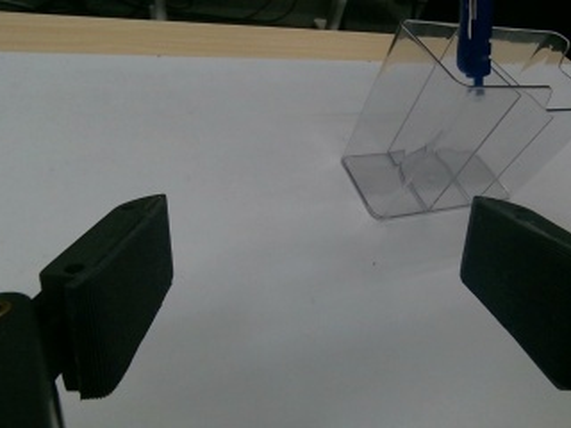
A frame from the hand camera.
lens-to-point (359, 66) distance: 370 millimeters.
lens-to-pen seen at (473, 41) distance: 203 millimeters.
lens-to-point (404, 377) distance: 188 millimeters.
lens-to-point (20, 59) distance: 275 millimeters.
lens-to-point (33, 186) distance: 212 millimeters.
